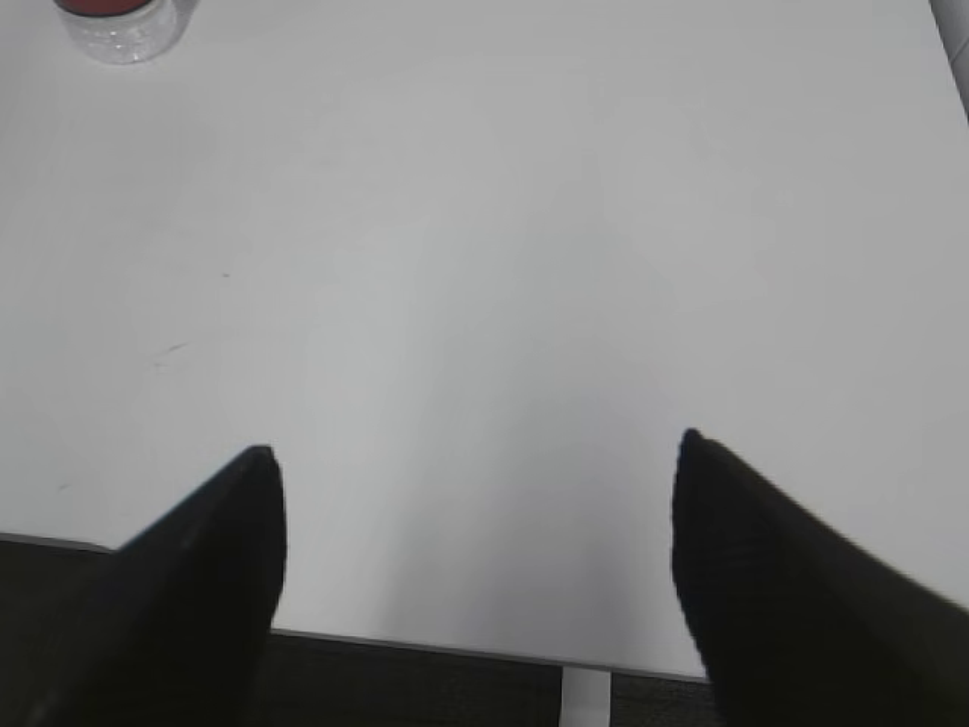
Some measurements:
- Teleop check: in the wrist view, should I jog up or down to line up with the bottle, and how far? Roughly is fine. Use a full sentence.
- The tool-frame vertical offset from the gripper line to the bottle comes out to 5 centimetres up.
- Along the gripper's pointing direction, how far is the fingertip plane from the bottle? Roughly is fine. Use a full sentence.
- The axial distance from the jaws to the bottle is 36 centimetres.
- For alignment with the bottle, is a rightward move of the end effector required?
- No
